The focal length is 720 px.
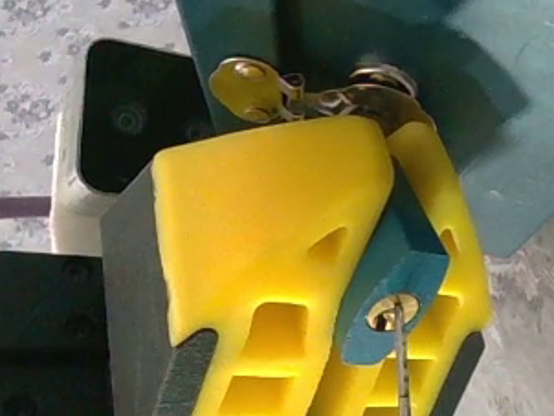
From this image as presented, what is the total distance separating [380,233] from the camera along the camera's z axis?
10.1 cm

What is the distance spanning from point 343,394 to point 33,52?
0.786 metres

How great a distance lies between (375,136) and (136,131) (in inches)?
3.99

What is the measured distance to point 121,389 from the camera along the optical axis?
0.121 m

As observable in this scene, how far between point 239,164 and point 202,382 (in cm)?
3.2

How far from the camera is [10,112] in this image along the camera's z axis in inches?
32.07

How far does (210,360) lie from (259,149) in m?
0.031

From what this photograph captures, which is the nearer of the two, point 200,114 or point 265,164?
point 265,164

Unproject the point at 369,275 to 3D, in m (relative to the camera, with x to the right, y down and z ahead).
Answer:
(0.013, 0.010, 0.101)

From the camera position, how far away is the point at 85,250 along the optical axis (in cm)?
19.0

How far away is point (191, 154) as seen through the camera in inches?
4.43

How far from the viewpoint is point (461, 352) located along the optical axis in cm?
12.0

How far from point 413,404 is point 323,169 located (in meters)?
0.047

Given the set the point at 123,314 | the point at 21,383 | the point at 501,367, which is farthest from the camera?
the point at 501,367

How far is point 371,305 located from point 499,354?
0.902 ft

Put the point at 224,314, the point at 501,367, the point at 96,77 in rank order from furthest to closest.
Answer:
the point at 501,367, the point at 96,77, the point at 224,314

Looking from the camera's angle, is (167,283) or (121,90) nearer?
(167,283)

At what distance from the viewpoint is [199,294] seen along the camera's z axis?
3.88 inches

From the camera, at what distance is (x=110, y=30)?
83.0cm

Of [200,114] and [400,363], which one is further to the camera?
[200,114]

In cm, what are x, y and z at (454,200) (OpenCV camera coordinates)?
(2.7, -0.1, 10.6)

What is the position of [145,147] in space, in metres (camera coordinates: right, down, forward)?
(-0.033, -0.016, 0.191)

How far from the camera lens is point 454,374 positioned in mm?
123
